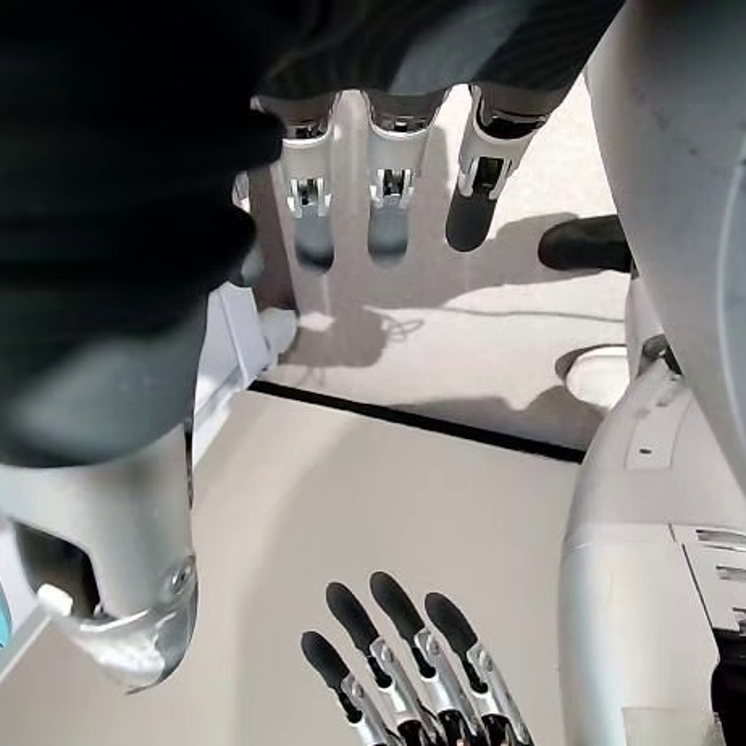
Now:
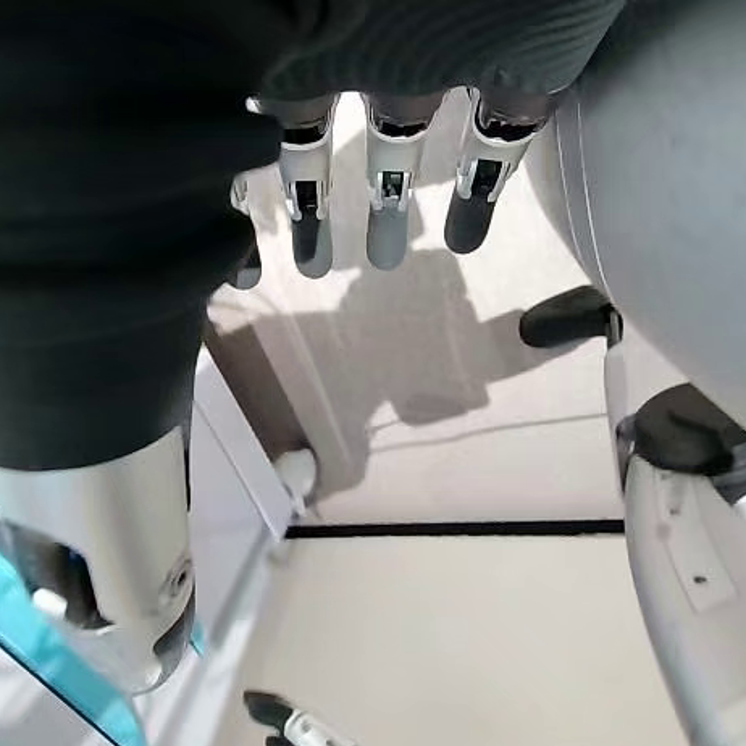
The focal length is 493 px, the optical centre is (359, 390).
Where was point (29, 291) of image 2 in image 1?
on the gripper
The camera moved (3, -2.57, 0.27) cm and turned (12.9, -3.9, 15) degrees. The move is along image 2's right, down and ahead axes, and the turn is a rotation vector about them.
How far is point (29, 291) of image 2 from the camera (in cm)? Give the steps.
Match in image 1: it moves with the camera, so can't triangulate
Depth ≈ 4.7 cm
